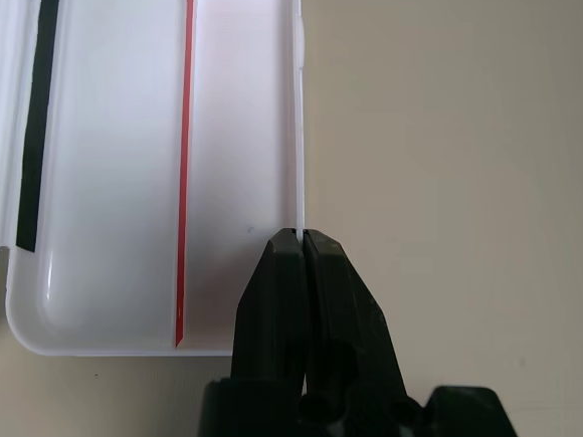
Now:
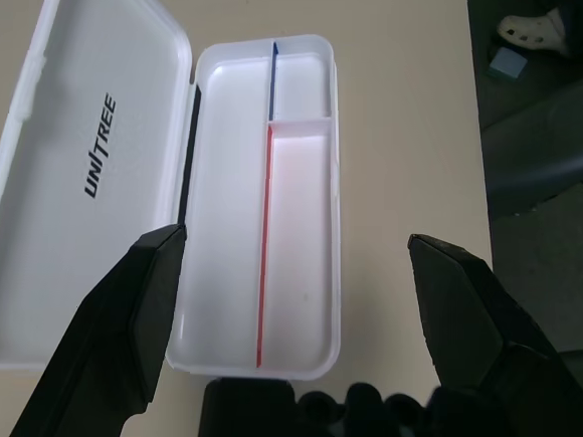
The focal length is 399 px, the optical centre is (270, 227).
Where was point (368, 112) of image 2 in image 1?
[485, 72]
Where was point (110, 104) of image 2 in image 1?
out of view
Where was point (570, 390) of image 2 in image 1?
on the gripper
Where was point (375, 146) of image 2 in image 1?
[487, 130]
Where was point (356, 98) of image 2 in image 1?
[470, 46]
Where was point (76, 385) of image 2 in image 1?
on the gripper
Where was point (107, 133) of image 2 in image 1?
out of view
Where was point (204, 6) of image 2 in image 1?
out of view
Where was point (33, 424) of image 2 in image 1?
on the gripper
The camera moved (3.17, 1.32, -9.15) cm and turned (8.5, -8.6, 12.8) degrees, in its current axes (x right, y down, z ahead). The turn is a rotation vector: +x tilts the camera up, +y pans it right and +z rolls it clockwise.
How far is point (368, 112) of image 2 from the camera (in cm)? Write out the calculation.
Same point in image 1: (485, 72)
Lens distortion: small
Corrected for the turn = (485, 72) rotated by (-8.5, 8.6, -12.8) degrees = (518, 75)
Parallax in x = 518 - 368 = 150 px
Pixels from centre = 518 - 270 = 248 px
Depth = (focal length * move right - pixels from centre * move ahead) / parallax = (399 * 3.17 - 248 * (-9.15)) / 150 = (1264.83 - (-2269.2)) / 150 = 3534.03 / 150 = 23.6 cm
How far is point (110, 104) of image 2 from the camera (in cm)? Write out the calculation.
Same point in image 1: out of view, so can't triangulate
Depth by eye ~ 19.6 cm
